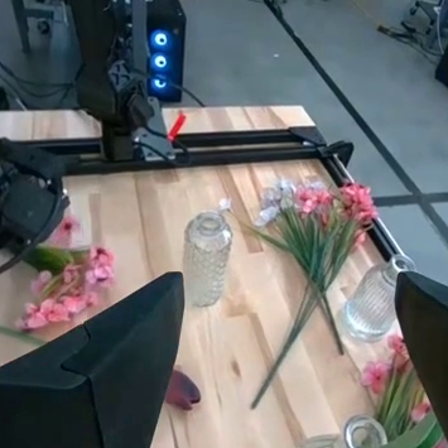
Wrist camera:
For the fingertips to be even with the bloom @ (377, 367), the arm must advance 315 mm.
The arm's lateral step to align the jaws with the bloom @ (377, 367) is 132 mm right.
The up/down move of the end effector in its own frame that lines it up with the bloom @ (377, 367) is 289 mm down.
